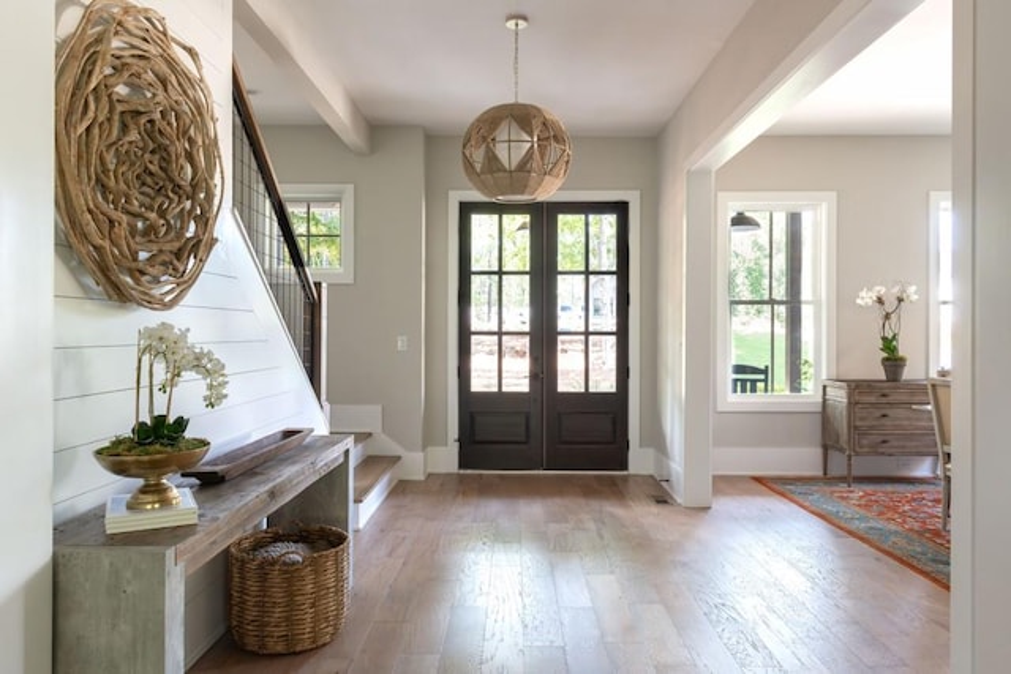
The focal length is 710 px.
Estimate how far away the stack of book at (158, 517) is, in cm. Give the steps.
Endpoints: (104, 515), (197, 505)
True size ≈ 22.7 cm
Size in the image = sqrt((197 - 104)^2 + (515 - 505)^2) = 94 px
Depth = focal length * true size / size in the image = 710 * 22.7 / 94 = 171.5 cm
